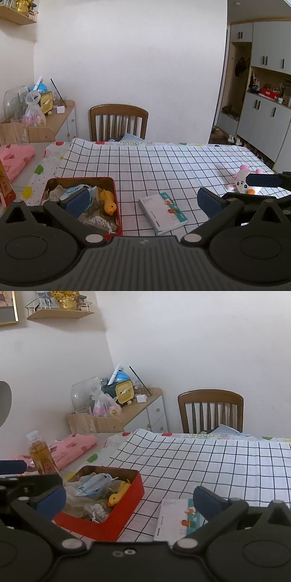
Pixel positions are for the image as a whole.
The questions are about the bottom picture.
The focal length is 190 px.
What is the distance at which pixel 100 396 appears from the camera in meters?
0.95

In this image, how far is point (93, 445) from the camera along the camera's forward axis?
79.6cm

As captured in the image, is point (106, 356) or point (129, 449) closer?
point (129, 449)

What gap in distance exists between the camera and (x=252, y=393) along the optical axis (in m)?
1.13

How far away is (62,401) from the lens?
99.5 centimetres

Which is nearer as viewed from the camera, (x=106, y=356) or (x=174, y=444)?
(x=174, y=444)

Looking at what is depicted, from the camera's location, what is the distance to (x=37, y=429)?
0.85m

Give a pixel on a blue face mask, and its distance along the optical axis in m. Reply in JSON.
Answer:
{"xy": [95, 482], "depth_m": 0.420}

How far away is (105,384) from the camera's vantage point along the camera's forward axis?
3.937 feet

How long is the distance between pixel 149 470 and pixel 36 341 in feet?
2.79

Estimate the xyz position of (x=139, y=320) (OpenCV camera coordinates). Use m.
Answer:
(-0.029, -0.816, 1.206)

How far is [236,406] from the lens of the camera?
3.590 ft

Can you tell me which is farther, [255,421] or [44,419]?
[255,421]

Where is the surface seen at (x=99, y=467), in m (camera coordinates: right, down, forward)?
(-0.127, 0.085, 0.523)

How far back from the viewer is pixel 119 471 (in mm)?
496

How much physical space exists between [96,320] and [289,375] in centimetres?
138.3

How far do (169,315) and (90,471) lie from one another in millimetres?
1124

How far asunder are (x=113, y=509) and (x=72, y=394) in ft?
2.48
